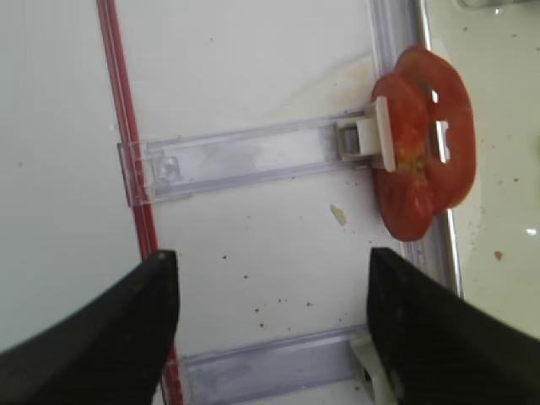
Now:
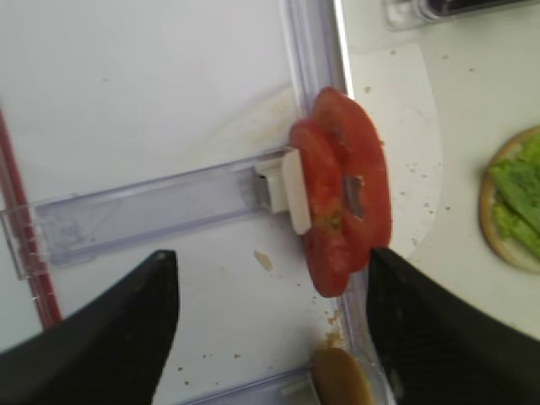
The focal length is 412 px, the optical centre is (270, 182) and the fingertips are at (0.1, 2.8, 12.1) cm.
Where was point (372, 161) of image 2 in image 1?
[459, 104]
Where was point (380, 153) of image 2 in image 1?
[466, 96]
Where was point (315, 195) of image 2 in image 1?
[402, 138]
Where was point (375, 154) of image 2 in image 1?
[462, 98]
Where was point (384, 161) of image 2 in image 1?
[470, 106]
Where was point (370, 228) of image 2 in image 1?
[455, 171]
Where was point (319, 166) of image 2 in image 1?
[408, 109]
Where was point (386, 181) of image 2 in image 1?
[472, 124]
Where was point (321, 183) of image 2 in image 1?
[410, 125]
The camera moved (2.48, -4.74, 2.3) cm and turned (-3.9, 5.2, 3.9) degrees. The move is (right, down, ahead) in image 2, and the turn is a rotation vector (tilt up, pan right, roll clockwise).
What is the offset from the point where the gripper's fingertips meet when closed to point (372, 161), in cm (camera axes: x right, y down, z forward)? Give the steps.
Match in image 1: (459, 104)
Lens distortion: small
Corrected for the turn = (459, 104) rotated by (3.9, -5.2, -3.9) degrees = (412, 67)
Disparity in y = 67 − 161 = -94 px
Pixels from centre = 67 − 182 = -115 px
Depth = (focal length × move down − pixels from centre × move ahead) / disparity = (412 × (-4.74) − (-115) × 2.3) / (-94) = (-1952.88 − (-264.5)) / (-94) = -1688.38 / (-94) = 18.0 cm
Right of the camera = (x − centre x) × depth / focal length = (372 − 270) × 18.0 / 412 = 4.5 cm
Down from the camera = (y − centre y) × depth / focal length = (161 − 182) × 18.0 / 412 = -0.9 cm
Offset = (right, down, depth) − fingertips = (4.5, -0.9, 18.0) − (0.1, 2.8, 12.1) = (4.4, -3.7, 5.9) cm
Between the fingers? no
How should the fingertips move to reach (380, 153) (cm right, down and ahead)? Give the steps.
Match in image 1: (466, 96)
Lens distortion: small
Corrected for the turn = (466, 96) rotated by (3.9, -5.2, -3.9) degrees = (418, 58)
Disparity in y = 58 − 153 = -95 px
Pixels from centre = 58 − 182 = -124 px
Depth = (focal length × move down − pixels from centre × move ahead) / disparity = (412 × (-4.74) − (-124) × 2.3) / (-95) = (-1952.88 − (-285.2)) / (-95) = -1667.68 / (-95) = 17.6 cm
Right of the camera = (x − centre x) × depth / focal length = (380 − 270) × 17.6 / 412 = 4.7 cm
Down from the camera = (y − centre y) × depth / focal length = (153 − 182) × 17.6 / 412 = -1.2 cm
Offset = (right, down, depth) − fingertips = (4.7, -1.2, 17.6) − (0.1, 2.8, 12.1) = (4.6, -4.0, 5.5) cm
Between the fingers? no
